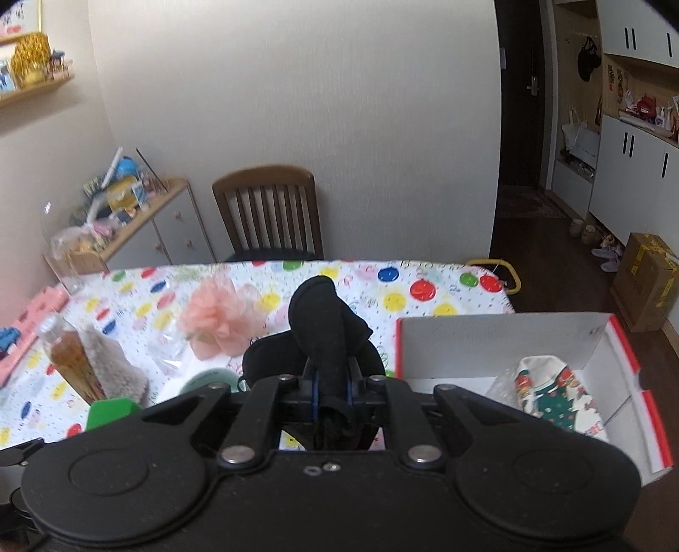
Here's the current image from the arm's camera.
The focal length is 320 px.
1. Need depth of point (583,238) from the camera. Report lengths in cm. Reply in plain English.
About 168 cm from the camera.
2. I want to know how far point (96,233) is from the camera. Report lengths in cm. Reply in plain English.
77 cm from the camera.
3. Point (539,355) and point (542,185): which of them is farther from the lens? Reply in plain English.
Point (542,185) is further.
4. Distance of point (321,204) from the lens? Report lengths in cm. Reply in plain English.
Roughly 120 cm from the viewpoint.
